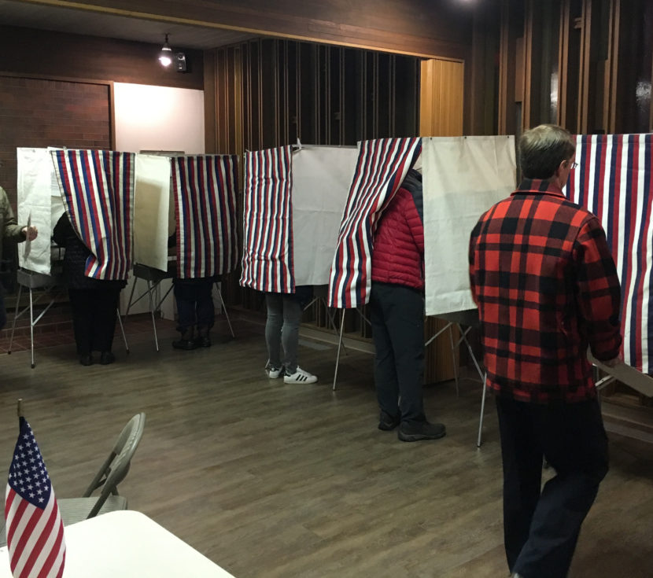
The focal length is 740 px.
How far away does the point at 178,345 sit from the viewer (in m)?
6.16

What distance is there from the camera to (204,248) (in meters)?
5.88

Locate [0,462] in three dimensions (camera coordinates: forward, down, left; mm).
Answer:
(3703, 865, 1630)

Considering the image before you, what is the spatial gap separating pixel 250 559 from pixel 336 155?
2809 mm

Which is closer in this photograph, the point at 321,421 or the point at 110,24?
the point at 321,421

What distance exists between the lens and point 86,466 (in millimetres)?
3650

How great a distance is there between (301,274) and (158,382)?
1.28m

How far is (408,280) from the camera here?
386 cm

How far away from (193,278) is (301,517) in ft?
10.5

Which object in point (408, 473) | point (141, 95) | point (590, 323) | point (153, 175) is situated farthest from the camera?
point (141, 95)

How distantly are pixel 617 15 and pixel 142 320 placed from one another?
206 inches

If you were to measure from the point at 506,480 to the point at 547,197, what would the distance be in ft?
3.01

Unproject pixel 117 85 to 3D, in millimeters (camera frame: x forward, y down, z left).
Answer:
(7223, -1986, 2036)

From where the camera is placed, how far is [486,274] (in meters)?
2.28

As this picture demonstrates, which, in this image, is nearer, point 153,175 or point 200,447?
point 200,447

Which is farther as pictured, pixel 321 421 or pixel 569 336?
pixel 321 421

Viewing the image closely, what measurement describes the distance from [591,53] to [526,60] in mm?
420

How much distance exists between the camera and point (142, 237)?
599 centimetres

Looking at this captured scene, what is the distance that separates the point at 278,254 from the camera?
193 inches

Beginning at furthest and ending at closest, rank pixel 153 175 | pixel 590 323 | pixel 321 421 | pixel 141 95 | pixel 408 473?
pixel 141 95
pixel 153 175
pixel 321 421
pixel 408 473
pixel 590 323

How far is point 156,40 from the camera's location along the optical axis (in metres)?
7.30

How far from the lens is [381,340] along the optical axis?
4020 millimetres

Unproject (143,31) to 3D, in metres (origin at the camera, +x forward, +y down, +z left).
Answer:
(6.91, -2.40, 1.71)
